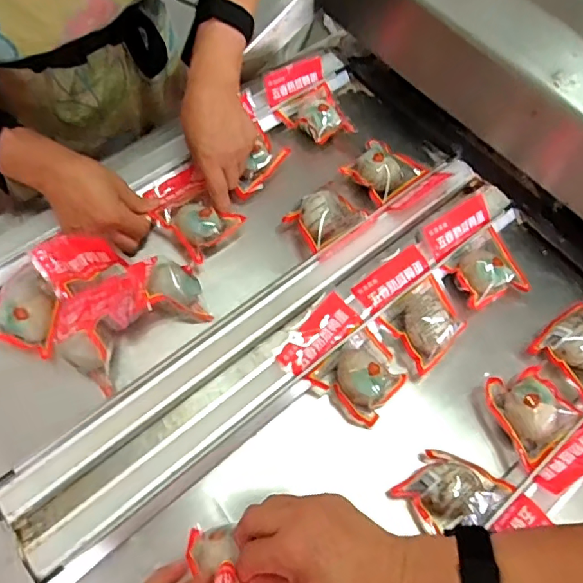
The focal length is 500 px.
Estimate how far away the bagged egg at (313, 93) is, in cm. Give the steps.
Edges: (293, 62), (324, 144)
Actual size ≈ 11.4 cm
Apparent size = sqrt((324 - 293)^2 + (144 - 62)^2) = 88 px
Depth = focal length * actual size / apparent size = 500 * 11.4 / 88 = 64.8 cm
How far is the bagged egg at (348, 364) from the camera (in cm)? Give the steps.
Edges: (300, 322), (393, 395)
Actual size ≈ 11.9 cm
Apparent size = sqrt((393 - 300)^2 + (395 - 322)^2) = 118 px
Depth = focal length * actual size / apparent size = 500 * 11.9 / 118 = 50.4 cm
